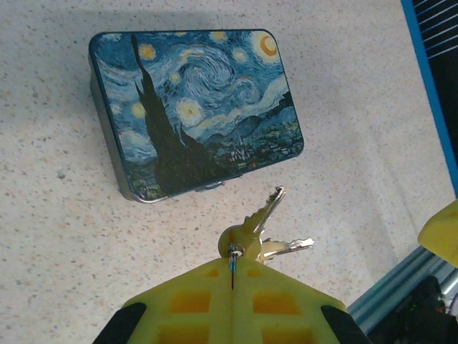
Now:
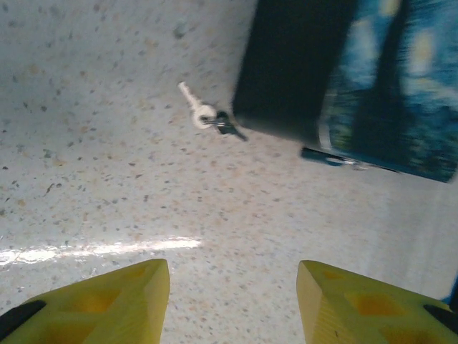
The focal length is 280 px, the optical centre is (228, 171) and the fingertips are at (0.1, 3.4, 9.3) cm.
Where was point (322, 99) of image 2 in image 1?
[128, 181]
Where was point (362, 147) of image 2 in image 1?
[177, 186]
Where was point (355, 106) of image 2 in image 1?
[150, 171]
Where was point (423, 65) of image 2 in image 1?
[197, 115]
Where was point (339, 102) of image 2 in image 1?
[136, 176]
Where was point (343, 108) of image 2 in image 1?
[142, 177]
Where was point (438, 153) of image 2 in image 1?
[262, 147]
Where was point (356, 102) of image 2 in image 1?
[151, 169]
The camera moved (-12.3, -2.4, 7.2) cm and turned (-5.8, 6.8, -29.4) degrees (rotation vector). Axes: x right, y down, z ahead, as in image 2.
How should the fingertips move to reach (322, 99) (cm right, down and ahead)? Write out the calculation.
Same point in image 1: (128, 181)
Lens distortion: small
With the camera's turn undone = (128, 181) rotated by (5.8, -6.8, 29.4) degrees = (105, 91)
Disparity in x = 105 - 322 = -217 px
Pixels from centre = 105 - 228 = -123 px
Depth = (focal length * move right - pixels from centre * move ahead) / disparity = (280 * (-12.3) - (-123) * 7.2) / (-217) = (-3444 - (-885.6)) / (-217) = -2558.4 / (-217) = 11.8 cm
Right of the camera = (x - centre x) * depth / focal length = (322 - 228) * 11.8 / 280 = 4.0 cm
Down from the camera = (y - centre y) * depth / focal length = (99 - 171) * 11.8 / 280 = -3.0 cm
From the fingertips = (right, down, depth) - fingertips = (4.0, -3.0, 11.8) - (0.1, 3.4, 9.3) = (3.9, -6.4, 2.5) cm
Between the fingers? no
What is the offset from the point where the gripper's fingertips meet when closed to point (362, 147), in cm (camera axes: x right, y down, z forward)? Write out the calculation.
Same point in image 1: (177, 186)
Lens distortion: small
With the camera's turn undone = (177, 186) rotated by (5.8, -6.8, 29.4) degrees = (149, 122)
Disparity in x = 149 - 362 = -213 px
Pixels from centre = 149 - 228 = -79 px
Depth = (focal length * move right - pixels from centre * move ahead) / disparity = (280 * (-12.3) - (-79) * 7.2) / (-213) = (-3444 - (-568.8)) / (-213) = -2875.2 / (-213) = 13.5 cm
Right of the camera = (x - centre x) * depth / focal length = (362 - 228) * 13.5 / 280 = 6.5 cm
Down from the camera = (y - centre y) * depth / focal length = (147 - 171) * 13.5 / 280 = -1.2 cm
From the fingertips = (right, down, depth) - fingertips = (6.5, -1.2, 13.5) - (0.1, 3.4, 9.3) = (6.4, -4.6, 4.2) cm
Between the fingers? no
